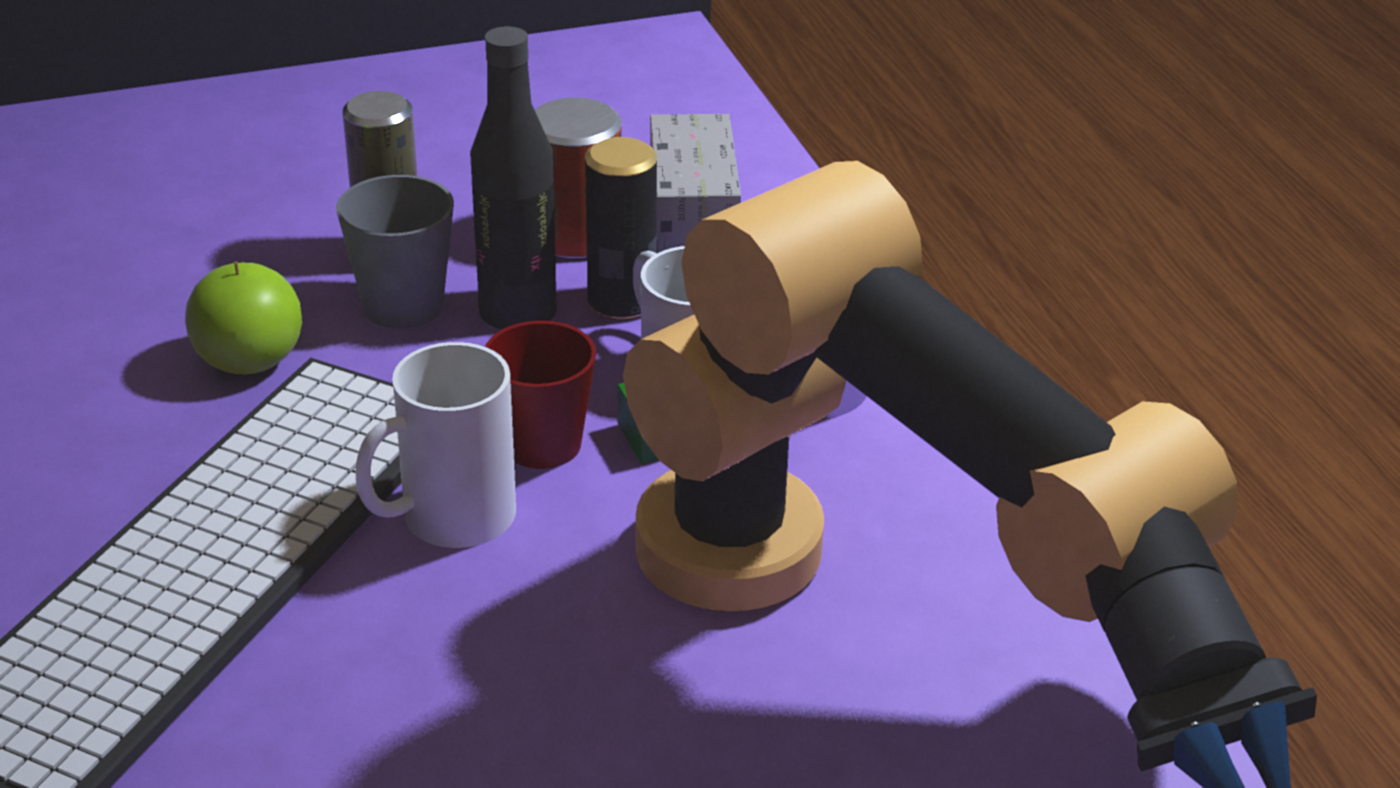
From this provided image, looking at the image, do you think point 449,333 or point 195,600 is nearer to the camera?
point 195,600

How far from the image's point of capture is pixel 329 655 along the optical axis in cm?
127.0

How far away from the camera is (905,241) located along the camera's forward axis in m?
1.16

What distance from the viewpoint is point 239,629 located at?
1267 millimetres

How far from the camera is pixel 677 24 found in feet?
6.48

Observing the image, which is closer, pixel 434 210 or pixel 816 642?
pixel 816 642

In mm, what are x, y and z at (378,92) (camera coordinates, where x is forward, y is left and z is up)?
(1575, 247, 231)

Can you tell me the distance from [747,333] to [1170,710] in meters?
0.31

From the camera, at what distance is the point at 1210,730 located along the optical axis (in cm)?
105.9

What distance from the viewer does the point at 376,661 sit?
1267mm

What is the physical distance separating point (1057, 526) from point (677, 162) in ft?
1.89

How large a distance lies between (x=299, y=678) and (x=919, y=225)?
1820 mm

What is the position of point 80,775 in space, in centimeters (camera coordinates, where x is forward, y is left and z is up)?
(116.4, 35.1, -21.6)

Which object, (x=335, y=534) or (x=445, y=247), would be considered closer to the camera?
(x=335, y=534)

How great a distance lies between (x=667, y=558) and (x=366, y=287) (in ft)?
1.24

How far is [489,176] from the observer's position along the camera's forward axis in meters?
1.48

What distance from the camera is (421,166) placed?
5.743 ft

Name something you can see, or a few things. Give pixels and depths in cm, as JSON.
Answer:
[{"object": "mug", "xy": [448, 446], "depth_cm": 130.3}]
